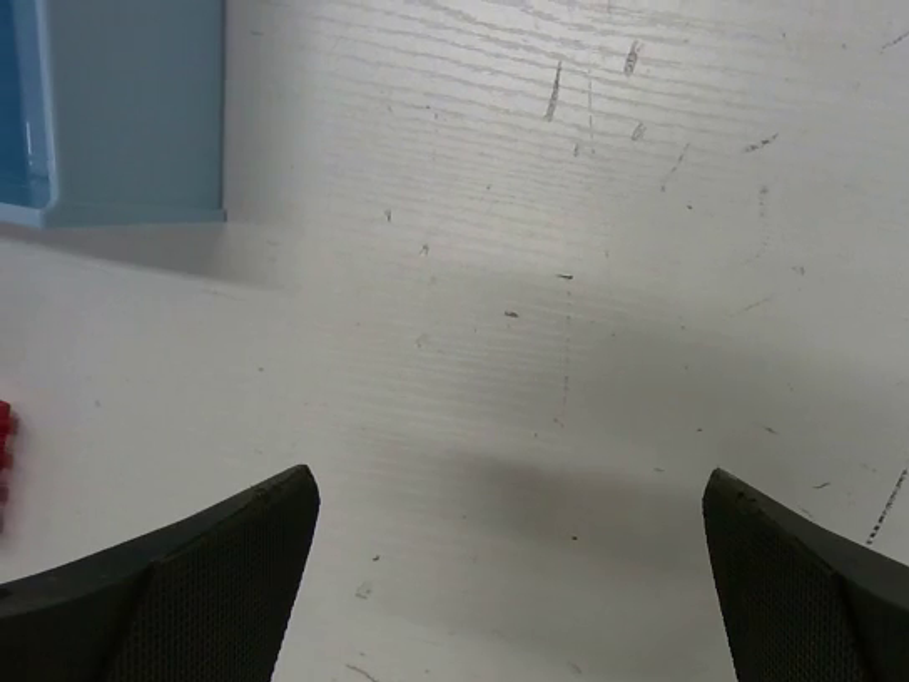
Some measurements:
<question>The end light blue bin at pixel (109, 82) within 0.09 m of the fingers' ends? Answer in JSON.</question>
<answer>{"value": false}</answer>
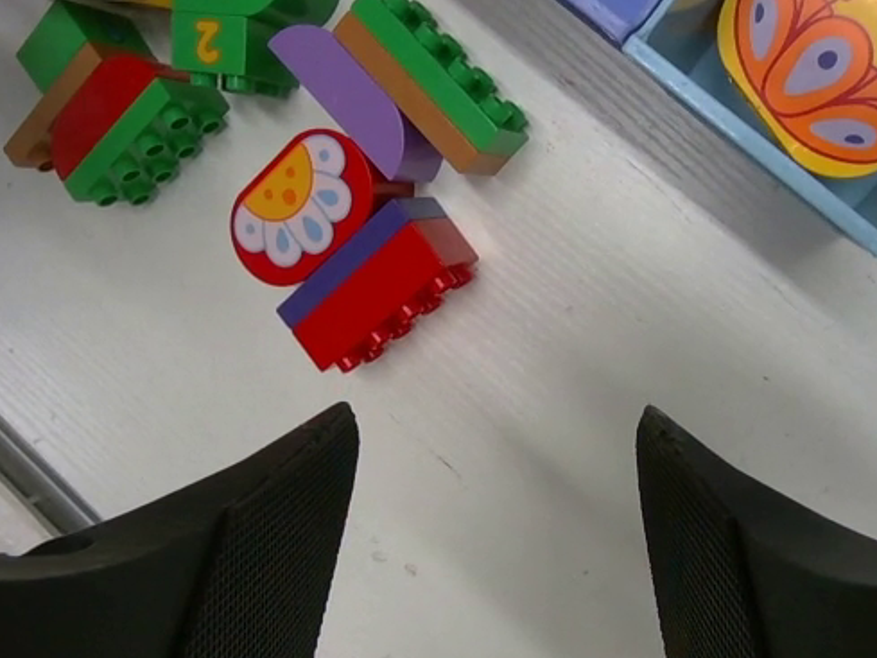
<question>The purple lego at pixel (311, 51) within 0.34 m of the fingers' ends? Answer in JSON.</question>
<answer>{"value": true}</answer>
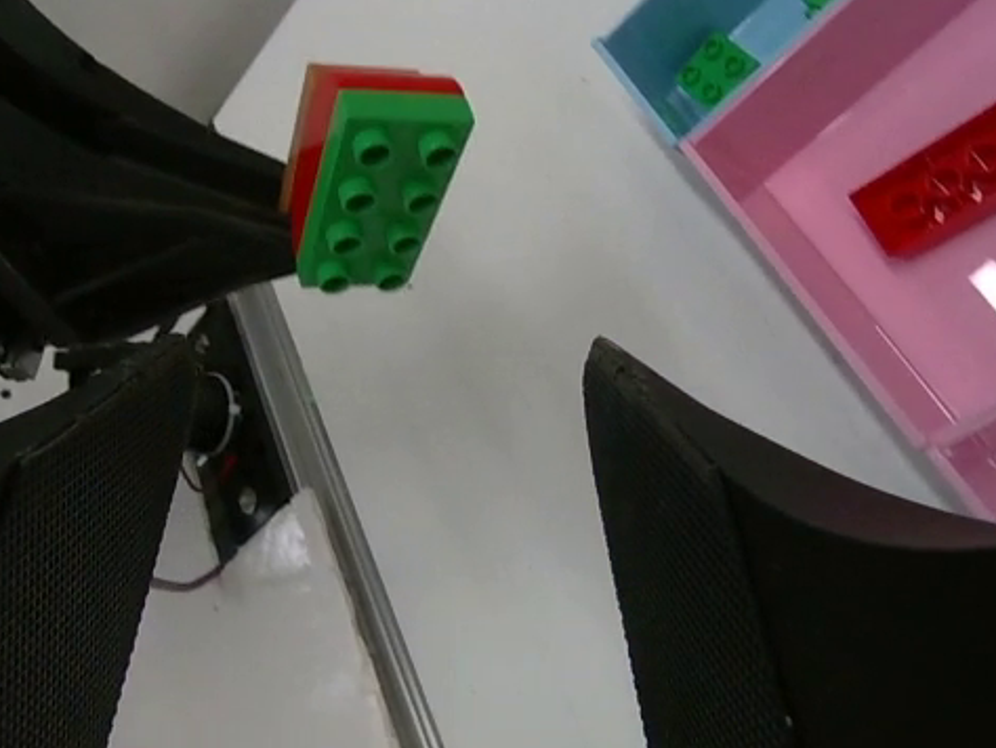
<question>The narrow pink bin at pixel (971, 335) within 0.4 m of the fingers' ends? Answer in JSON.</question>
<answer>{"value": true}</answer>
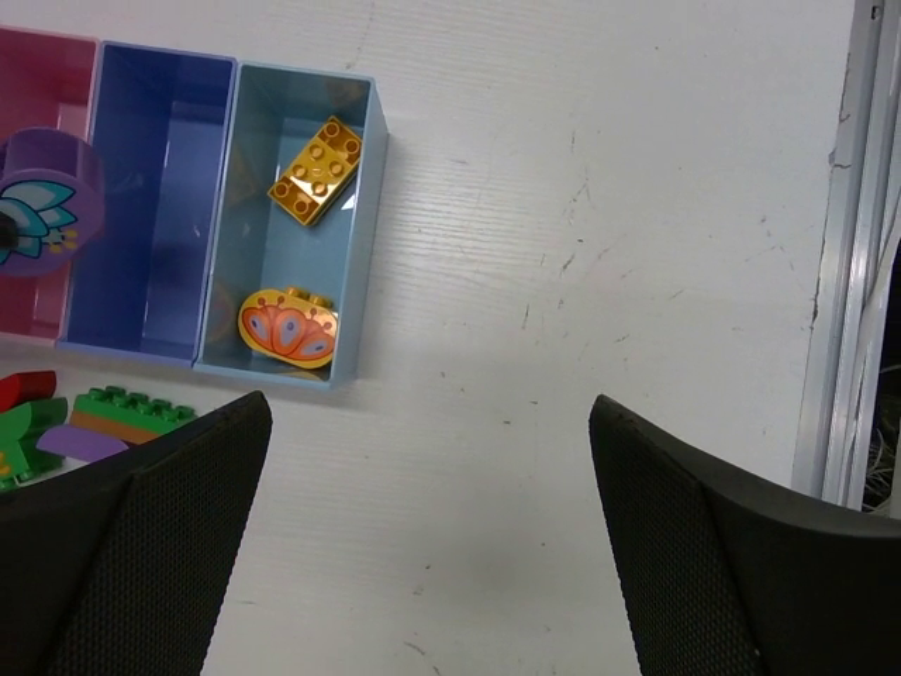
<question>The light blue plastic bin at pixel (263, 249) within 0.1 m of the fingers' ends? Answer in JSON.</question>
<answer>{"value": false}</answer>
